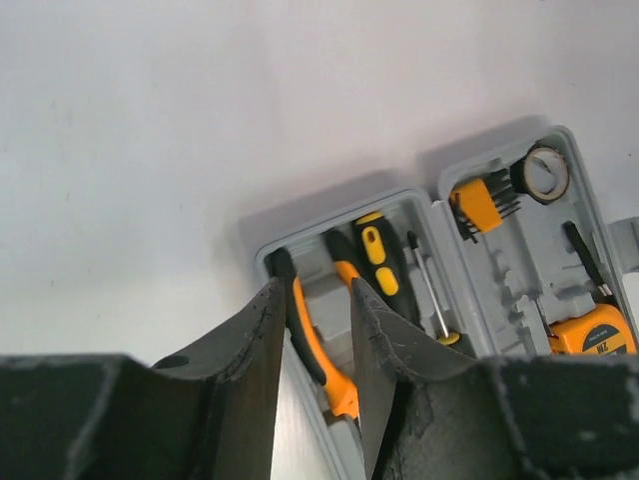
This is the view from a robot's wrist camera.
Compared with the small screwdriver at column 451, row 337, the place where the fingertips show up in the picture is higher.
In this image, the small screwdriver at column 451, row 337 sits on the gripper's right.
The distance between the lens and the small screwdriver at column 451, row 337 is 25.1 centimetres.
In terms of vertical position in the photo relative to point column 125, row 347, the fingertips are further up.
